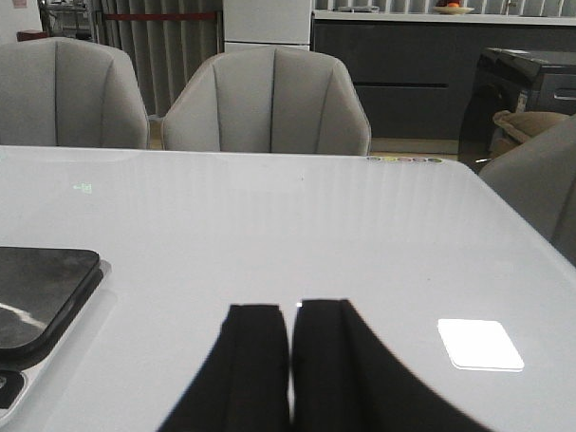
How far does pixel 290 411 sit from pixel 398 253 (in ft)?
1.565

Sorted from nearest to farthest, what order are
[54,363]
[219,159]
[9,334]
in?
[9,334]
[54,363]
[219,159]

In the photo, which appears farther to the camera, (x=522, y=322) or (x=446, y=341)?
(x=522, y=322)

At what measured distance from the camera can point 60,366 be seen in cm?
35.9

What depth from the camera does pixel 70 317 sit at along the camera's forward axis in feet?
1.223

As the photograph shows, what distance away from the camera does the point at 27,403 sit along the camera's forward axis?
326mm

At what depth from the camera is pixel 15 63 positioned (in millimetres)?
1092

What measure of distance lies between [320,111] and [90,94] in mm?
545

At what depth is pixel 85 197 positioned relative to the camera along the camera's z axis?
66.0 cm

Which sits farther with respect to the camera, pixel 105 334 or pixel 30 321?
pixel 105 334

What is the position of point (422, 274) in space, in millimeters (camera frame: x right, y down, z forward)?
(143, 63, 503)

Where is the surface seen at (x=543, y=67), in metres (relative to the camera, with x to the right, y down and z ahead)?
(0.844, -0.490, 1.568)

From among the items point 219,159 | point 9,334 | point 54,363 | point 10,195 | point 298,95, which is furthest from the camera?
point 298,95

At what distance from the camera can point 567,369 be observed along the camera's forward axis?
15.12 inches

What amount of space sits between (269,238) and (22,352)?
0.972 ft

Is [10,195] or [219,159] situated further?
[219,159]

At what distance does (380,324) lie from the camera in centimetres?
42.6

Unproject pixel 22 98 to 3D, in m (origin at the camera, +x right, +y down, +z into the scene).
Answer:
(-0.631, -0.280, 1.104)

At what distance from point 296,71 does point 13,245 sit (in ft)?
2.511

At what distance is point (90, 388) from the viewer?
1.122 feet

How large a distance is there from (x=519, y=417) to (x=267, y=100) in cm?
93.0

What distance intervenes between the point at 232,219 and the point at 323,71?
0.609 m

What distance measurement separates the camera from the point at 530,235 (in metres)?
0.595
